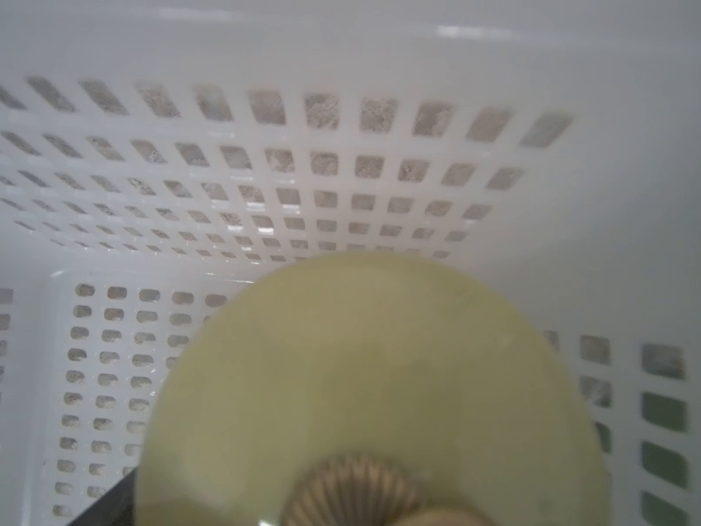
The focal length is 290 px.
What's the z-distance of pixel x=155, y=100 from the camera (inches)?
About 2.2 in
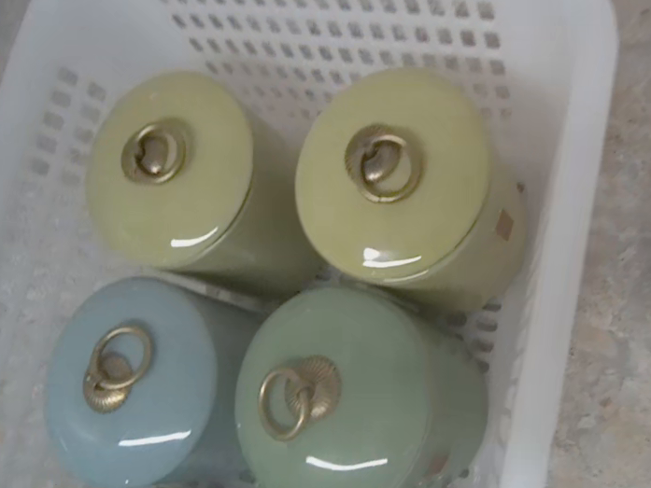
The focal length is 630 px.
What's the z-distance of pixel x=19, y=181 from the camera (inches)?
About 12.9 in
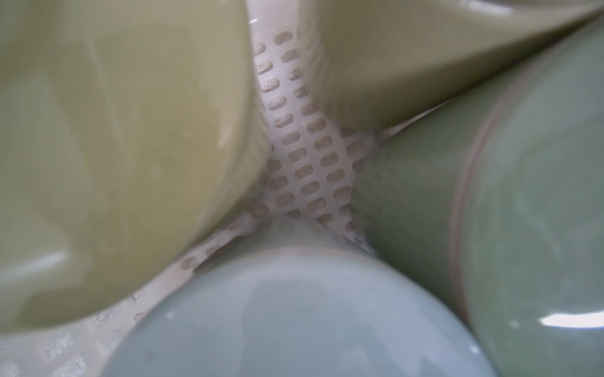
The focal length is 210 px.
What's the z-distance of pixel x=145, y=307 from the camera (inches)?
About 4.8 in
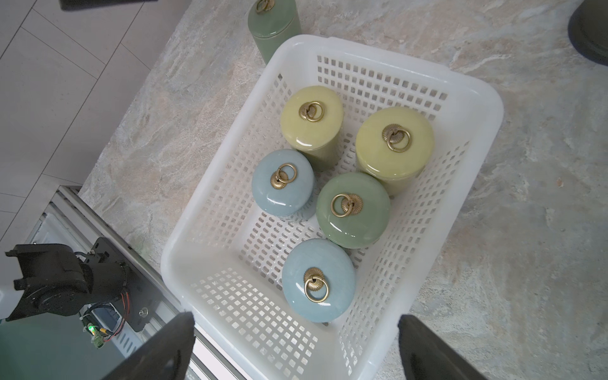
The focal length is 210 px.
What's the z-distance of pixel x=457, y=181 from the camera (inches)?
About 7.9 in
